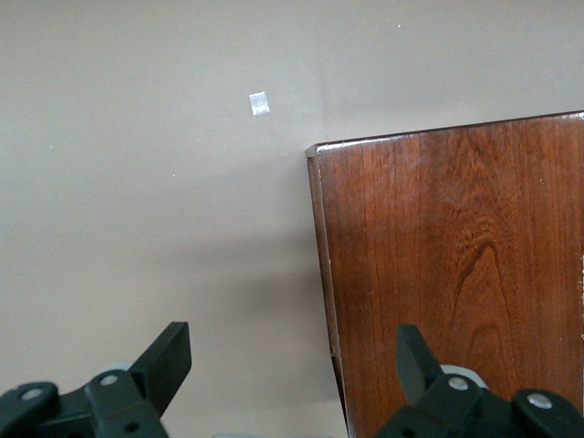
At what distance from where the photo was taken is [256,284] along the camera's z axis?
0.562 meters

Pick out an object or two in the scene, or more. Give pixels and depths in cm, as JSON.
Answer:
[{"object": "box", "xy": [455, 274], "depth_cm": 34.9}]

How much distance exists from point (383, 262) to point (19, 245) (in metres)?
0.549

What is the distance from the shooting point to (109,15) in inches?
19.33

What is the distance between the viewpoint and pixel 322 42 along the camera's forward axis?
50.5cm

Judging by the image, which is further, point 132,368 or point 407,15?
point 407,15

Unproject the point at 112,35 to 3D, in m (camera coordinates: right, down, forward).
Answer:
(-0.257, -0.266, 0.495)

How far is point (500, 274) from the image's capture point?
0.351 meters

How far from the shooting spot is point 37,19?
1.607 feet

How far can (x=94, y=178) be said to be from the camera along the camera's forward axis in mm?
528

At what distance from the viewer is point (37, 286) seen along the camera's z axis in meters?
0.554

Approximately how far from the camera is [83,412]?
0.104 m

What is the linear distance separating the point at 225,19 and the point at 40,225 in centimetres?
41.5

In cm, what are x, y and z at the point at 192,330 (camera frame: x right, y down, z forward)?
(-16.5, 17.5, 57.2)

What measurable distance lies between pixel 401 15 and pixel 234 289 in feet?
1.566

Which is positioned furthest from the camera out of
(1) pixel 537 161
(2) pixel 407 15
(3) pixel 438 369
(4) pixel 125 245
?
(4) pixel 125 245

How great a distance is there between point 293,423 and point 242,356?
0.153 meters

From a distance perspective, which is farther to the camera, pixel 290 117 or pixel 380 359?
pixel 290 117
